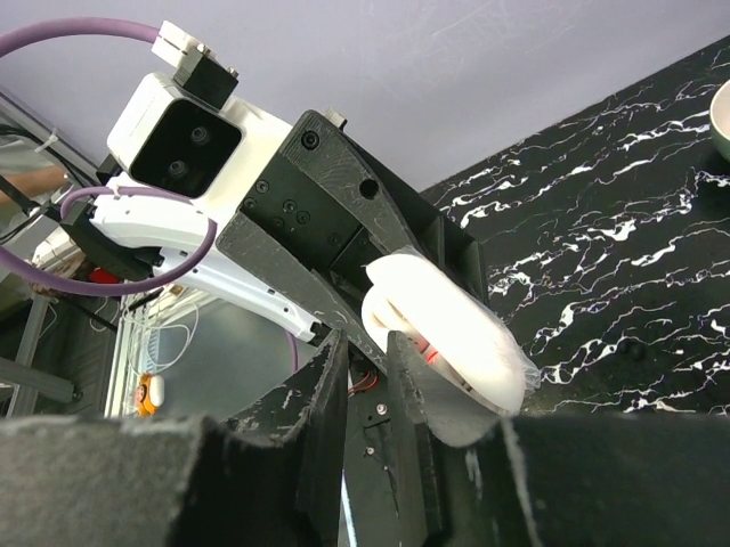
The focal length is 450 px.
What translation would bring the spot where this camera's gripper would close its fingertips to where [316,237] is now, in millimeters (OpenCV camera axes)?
(-23, -38, 60)

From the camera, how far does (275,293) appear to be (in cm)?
51.1

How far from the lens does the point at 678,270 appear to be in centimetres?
52.8

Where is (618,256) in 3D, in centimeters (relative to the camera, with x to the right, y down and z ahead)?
(31.9, -2.7, 56.8)

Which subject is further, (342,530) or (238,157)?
(342,530)

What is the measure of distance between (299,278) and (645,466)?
0.167 meters

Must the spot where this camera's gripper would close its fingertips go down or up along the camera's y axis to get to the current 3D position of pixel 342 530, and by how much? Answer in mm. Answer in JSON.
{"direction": "down", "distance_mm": 288}

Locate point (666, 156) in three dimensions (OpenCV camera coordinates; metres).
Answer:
(0.410, -0.168, 0.609)

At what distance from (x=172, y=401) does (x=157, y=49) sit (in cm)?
71.3

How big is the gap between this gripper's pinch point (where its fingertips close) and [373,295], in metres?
0.016

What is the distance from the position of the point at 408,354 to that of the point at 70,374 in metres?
2.668

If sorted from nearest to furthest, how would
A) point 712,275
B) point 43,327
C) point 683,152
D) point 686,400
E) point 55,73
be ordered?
1. point 686,400
2. point 712,275
3. point 55,73
4. point 683,152
5. point 43,327

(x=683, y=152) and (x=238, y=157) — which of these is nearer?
(x=238, y=157)

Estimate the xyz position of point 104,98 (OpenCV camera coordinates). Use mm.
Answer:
(-359, -243, 598)

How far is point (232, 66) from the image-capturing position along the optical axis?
0.606 metres

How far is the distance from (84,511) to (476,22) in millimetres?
719

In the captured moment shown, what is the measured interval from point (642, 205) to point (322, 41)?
0.483 m

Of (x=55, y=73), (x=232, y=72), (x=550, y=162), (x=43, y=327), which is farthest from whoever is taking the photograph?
(x=43, y=327)

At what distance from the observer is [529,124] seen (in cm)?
73.6

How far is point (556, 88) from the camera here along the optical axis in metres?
0.715

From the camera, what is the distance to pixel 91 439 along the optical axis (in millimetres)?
33

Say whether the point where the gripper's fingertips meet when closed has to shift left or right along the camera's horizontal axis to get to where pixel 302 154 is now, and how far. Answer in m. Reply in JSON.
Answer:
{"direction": "left", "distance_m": 0.026}

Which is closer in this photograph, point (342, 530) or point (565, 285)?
point (342, 530)

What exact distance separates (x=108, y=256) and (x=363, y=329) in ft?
1.244

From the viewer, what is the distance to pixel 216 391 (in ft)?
2.446

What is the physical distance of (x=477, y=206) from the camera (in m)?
0.708

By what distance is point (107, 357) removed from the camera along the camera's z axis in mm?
2173
